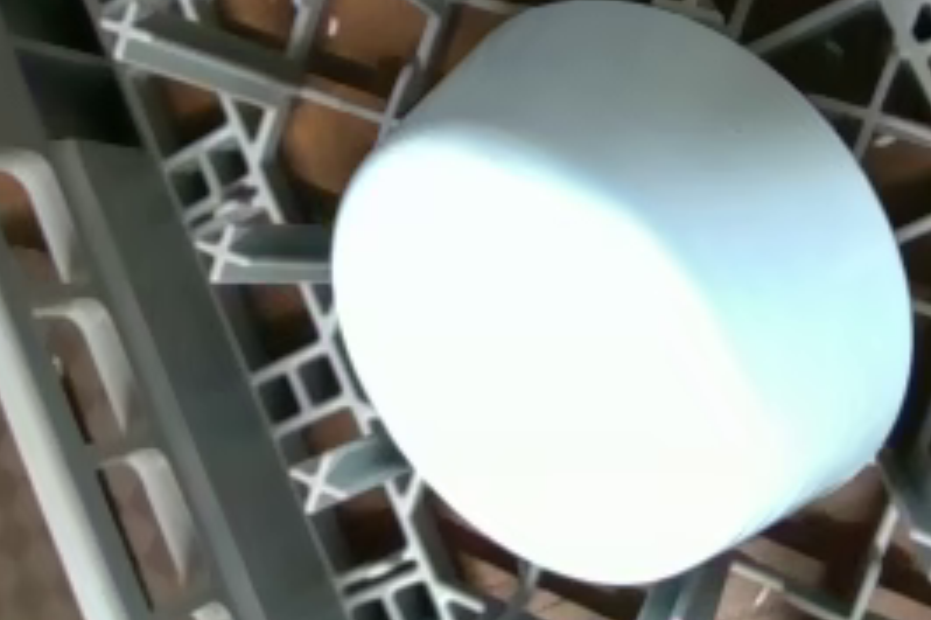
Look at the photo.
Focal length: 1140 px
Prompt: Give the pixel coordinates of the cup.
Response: column 617, row 292

